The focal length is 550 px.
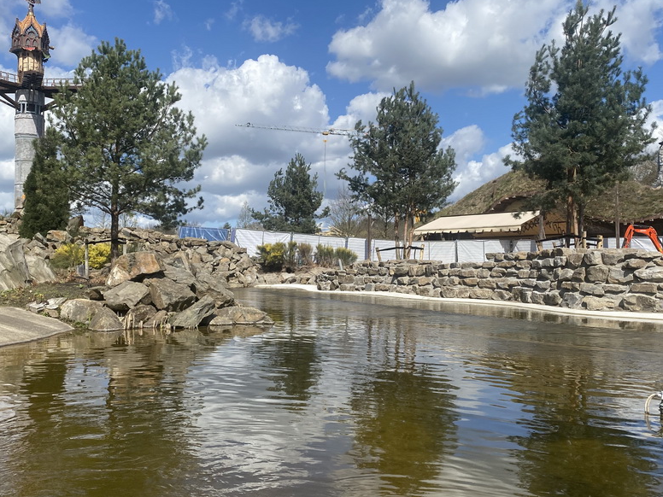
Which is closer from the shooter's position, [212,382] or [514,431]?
[514,431]

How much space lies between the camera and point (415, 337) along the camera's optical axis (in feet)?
43.5

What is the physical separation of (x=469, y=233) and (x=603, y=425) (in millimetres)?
43905

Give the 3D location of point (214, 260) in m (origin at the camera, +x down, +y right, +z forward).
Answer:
(0.87, -8.15, 38.93)

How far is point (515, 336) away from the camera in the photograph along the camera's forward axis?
13510mm

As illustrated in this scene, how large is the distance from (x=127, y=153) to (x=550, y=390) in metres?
21.9

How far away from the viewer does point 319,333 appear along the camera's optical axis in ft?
45.4

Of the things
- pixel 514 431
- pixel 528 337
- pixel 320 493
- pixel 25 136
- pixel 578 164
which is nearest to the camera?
pixel 320 493

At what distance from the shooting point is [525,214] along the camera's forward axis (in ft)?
144

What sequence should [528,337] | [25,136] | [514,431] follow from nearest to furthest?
1. [514,431]
2. [528,337]
3. [25,136]

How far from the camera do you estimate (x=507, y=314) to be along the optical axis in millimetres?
20202

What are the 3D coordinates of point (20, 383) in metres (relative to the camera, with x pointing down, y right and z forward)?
(1.81, -4.14, 7.55)

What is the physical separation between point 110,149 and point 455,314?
1599cm

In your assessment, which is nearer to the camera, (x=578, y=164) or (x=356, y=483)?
(x=356, y=483)

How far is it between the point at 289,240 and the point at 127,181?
21.2 m

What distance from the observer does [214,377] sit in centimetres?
817

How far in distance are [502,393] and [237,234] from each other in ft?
119

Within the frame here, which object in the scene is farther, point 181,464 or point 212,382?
point 212,382

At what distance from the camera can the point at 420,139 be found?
133 feet

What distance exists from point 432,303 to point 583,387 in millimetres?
18219

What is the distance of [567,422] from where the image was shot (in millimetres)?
5921

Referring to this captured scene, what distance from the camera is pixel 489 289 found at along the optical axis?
2800 centimetres

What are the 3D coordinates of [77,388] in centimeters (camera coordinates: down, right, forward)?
(182, -331, 736)
